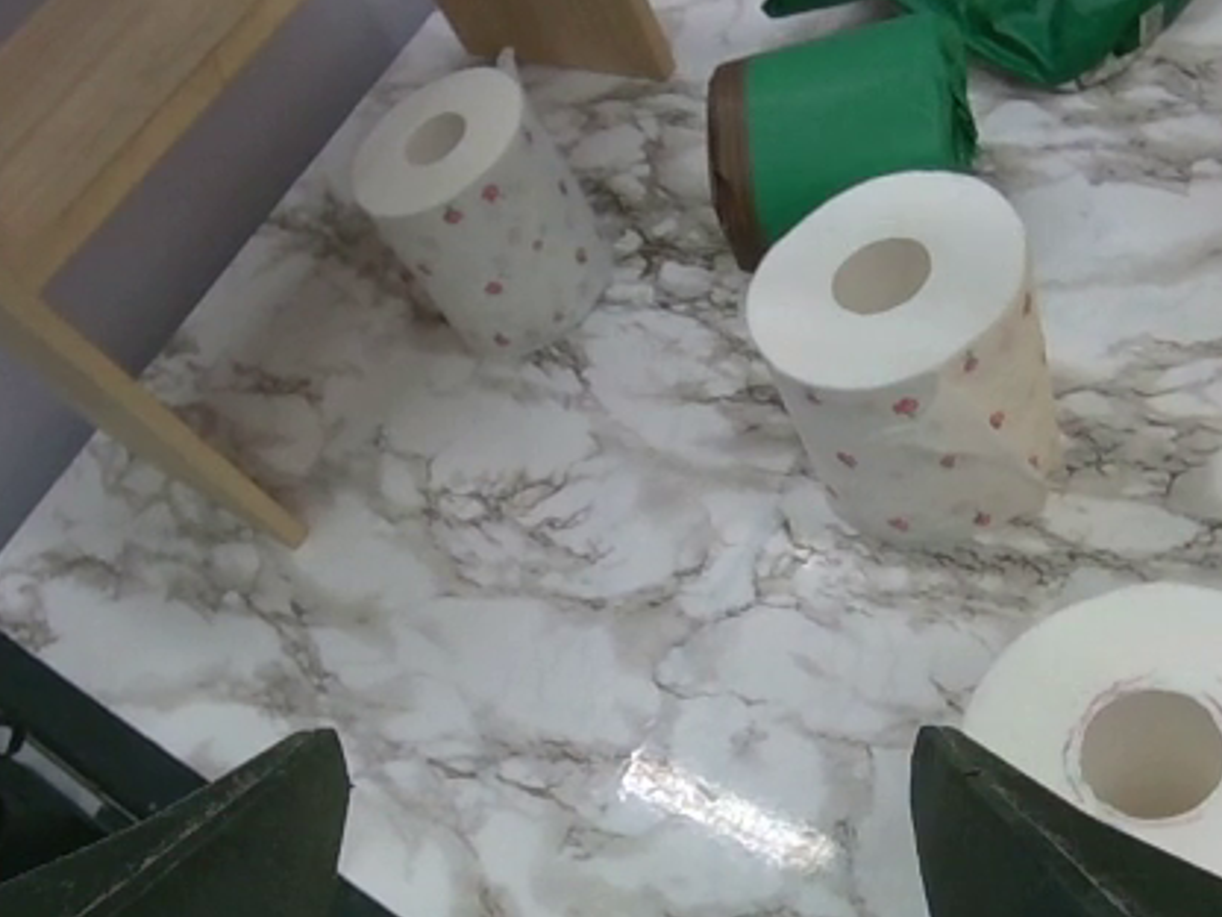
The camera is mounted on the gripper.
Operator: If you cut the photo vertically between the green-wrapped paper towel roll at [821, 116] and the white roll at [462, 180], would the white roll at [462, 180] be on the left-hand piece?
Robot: Yes
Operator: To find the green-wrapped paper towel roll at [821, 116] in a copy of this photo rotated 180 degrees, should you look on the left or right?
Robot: Left
